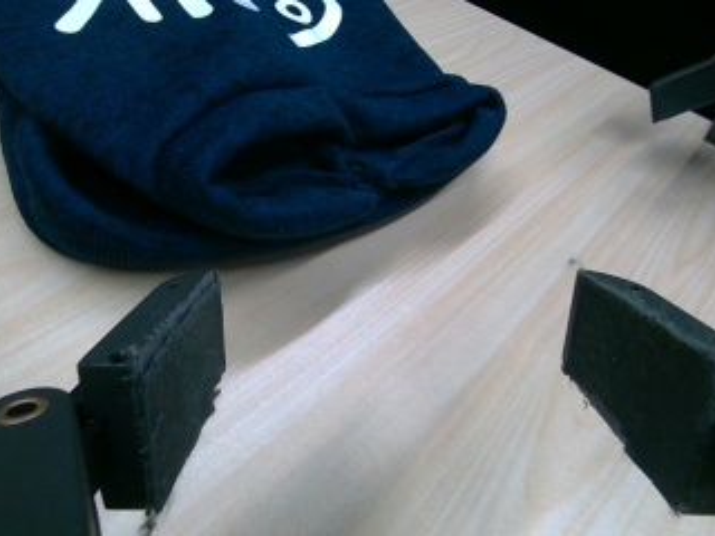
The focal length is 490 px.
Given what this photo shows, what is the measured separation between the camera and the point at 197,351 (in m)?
0.082

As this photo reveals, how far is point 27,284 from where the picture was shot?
0.524ft

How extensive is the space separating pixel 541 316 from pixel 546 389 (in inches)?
1.34

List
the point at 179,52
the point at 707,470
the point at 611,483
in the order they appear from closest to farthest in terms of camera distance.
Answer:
1. the point at 707,470
2. the point at 611,483
3. the point at 179,52

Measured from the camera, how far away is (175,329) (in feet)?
0.245

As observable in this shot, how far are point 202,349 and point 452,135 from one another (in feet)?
0.535

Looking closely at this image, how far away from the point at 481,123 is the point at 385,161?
5.2cm

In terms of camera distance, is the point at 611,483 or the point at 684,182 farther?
the point at 684,182

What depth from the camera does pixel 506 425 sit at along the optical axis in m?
0.159

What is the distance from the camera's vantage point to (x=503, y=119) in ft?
0.716

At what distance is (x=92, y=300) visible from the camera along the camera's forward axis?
161 mm

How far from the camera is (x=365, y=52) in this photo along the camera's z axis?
25.5 cm

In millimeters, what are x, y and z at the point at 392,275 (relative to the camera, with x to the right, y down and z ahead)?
(14, 3, 194)

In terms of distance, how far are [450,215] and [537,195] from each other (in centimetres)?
5.8

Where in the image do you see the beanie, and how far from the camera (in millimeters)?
(226,135), 145 millimeters

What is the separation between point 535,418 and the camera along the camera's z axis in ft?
0.535

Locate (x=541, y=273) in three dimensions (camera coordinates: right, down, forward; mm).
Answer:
(80, 2, 212)

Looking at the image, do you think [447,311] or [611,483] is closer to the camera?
[611,483]
